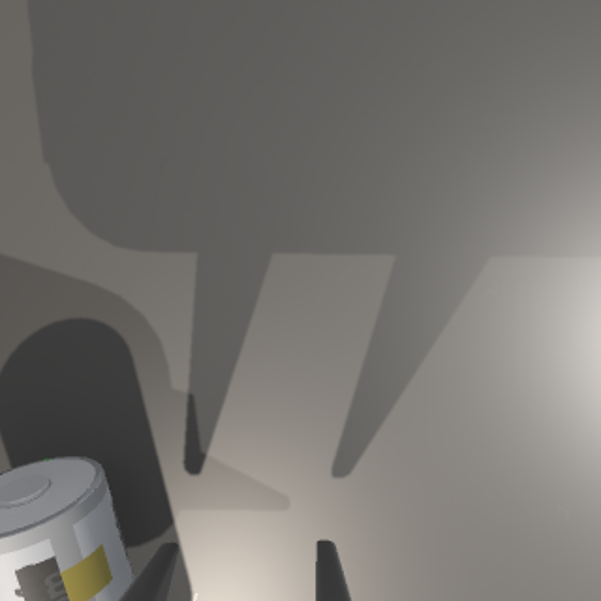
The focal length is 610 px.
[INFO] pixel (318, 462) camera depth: 14.1 cm
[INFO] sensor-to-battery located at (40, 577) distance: 11.5 cm
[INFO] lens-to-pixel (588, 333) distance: 13.0 cm
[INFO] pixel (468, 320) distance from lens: 13.1 cm
